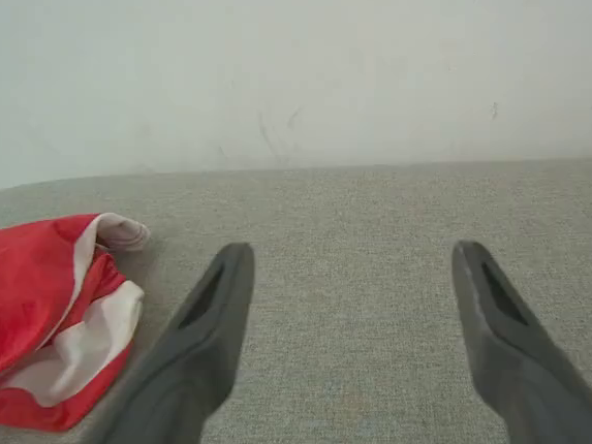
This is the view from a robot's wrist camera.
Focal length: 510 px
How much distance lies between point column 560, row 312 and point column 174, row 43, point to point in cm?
about 46.0 centimetres
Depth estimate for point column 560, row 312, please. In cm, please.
about 26.8 centimetres
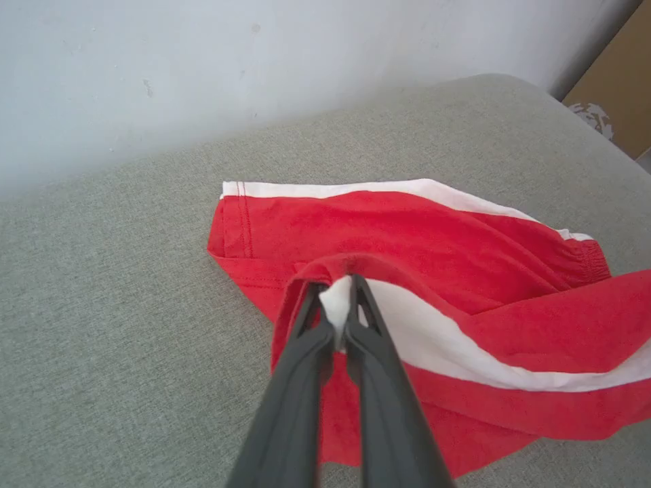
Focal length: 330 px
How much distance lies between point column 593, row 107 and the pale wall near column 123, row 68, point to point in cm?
about 108.1 centimetres
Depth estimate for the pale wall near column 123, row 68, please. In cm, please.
about 32.9 centimetres
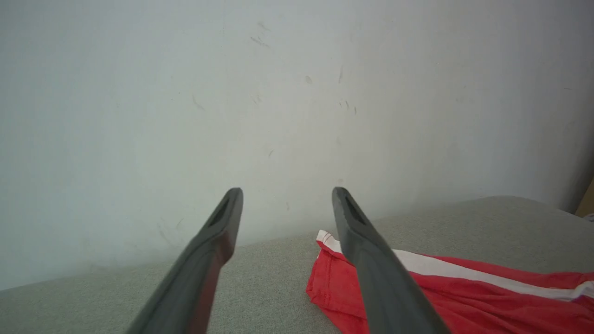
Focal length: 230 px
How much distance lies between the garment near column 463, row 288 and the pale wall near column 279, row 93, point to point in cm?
about 38.1 centimetres
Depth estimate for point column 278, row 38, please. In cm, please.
about 39.4 centimetres
